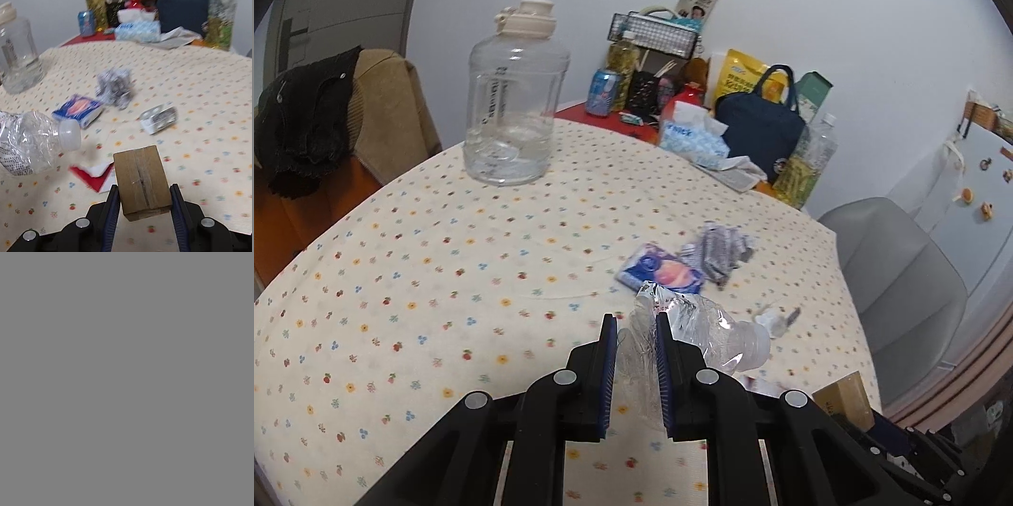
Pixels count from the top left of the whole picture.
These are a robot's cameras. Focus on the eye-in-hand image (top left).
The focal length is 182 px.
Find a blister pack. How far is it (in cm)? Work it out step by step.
Position in the image: (158, 118)
Opposite edges: (141, 126), (176, 109)
Span in pixels = √((176 - 141)² + (126 - 109)²) = 39 px
Real span ≈ 5.2 cm
Depth = focal length · real span / span in pixels = 182 · 5.2 / 39 = 24.3 cm
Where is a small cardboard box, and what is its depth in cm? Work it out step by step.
Position in the image: (142, 182)
Opposite edges: (118, 188), (166, 178)
Span in pixels = √((166 - 118)² + (188 - 178)²) = 49 px
Real span ≈ 3.1 cm
Depth = focal length · real span / span in pixels = 182 · 3.1 / 49 = 11.5 cm
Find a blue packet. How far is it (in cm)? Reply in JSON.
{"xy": [80, 110], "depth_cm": 25.9}
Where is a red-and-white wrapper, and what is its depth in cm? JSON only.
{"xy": [94, 173], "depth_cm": 20.9}
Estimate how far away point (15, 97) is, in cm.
34.7
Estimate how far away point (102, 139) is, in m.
0.24
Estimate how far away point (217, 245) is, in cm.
6.1
